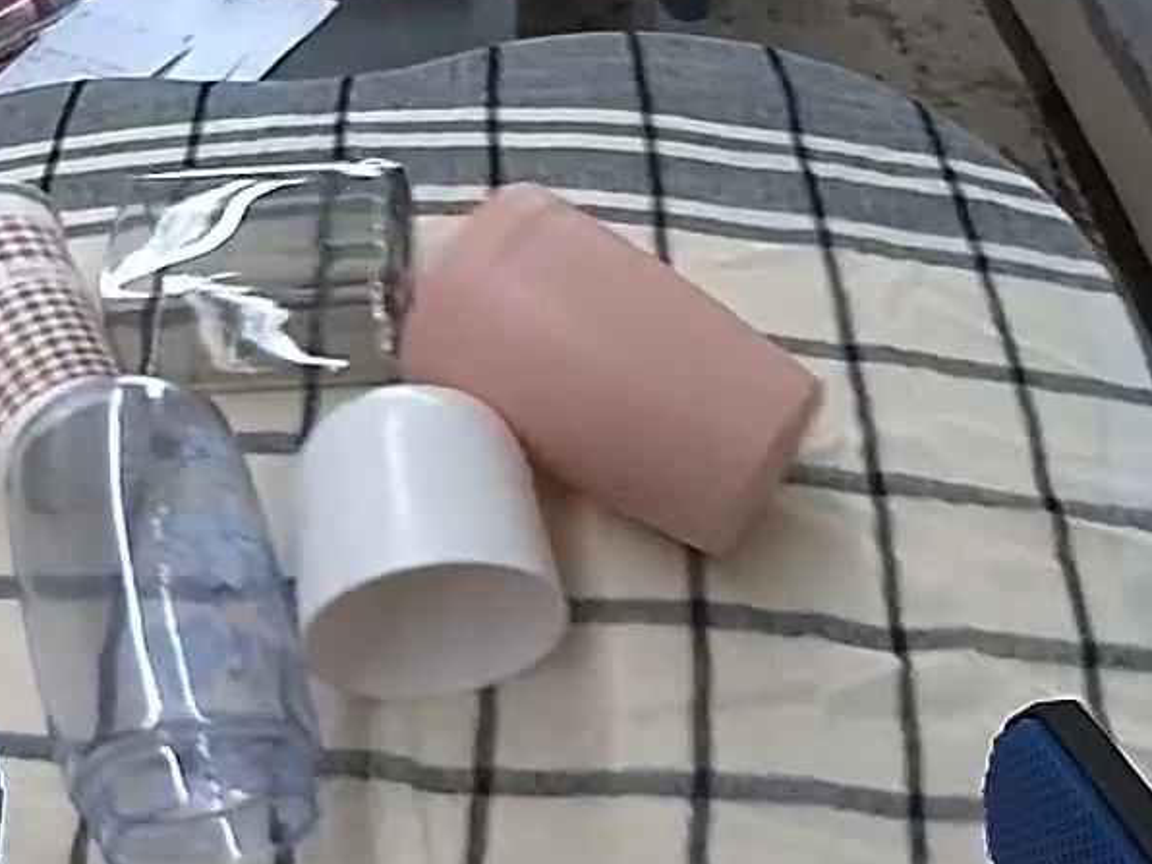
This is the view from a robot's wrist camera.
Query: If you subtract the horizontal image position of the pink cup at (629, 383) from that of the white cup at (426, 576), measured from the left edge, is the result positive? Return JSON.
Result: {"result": "no"}
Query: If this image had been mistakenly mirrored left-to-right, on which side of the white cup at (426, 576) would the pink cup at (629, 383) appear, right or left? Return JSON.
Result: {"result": "left"}
